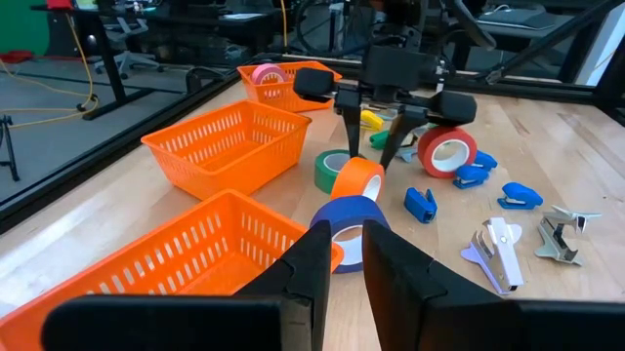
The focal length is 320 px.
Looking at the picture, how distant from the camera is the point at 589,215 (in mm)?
258

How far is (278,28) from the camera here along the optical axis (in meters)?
2.33

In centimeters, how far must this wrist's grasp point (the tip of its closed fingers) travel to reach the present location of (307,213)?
21.1

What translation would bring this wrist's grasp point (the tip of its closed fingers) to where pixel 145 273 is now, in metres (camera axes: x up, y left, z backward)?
(-0.044, 0.123, -0.099)

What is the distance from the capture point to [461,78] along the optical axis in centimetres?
65.8

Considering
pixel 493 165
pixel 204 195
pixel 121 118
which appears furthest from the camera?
pixel 121 118

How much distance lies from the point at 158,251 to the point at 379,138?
1.016ft

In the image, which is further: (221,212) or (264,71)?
(264,71)

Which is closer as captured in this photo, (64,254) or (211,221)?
(211,221)

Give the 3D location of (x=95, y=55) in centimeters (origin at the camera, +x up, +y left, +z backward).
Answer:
(130.3, 231.8, -329.0)

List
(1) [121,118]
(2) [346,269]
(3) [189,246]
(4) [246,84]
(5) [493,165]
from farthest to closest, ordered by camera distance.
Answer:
(1) [121,118]
(4) [246,84]
(5) [493,165]
(2) [346,269]
(3) [189,246]

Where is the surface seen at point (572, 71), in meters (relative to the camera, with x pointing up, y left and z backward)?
(1.016, -2.441, -2.964)

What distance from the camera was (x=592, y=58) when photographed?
282.5 cm

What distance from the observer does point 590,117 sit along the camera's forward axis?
565mm

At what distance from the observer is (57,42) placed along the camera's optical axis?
354.6cm

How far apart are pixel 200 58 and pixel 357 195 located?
12.314ft

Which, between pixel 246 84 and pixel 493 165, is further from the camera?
pixel 246 84

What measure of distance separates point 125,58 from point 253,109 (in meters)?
3.83

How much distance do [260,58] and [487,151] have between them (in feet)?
1.82

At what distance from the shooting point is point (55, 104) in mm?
2660

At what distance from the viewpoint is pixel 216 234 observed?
249 millimetres

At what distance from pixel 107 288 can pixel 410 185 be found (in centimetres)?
30.0

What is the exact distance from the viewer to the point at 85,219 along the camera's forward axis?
0.30 meters

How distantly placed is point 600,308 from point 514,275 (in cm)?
24.0

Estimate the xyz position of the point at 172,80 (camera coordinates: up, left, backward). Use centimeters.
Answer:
(104.2, 151.5, -332.9)

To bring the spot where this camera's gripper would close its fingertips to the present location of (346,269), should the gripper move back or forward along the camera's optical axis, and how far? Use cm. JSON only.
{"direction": "forward", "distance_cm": 14.7}

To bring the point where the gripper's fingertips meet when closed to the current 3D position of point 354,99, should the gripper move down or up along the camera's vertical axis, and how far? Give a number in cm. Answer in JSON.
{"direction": "up", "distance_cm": 10.1}
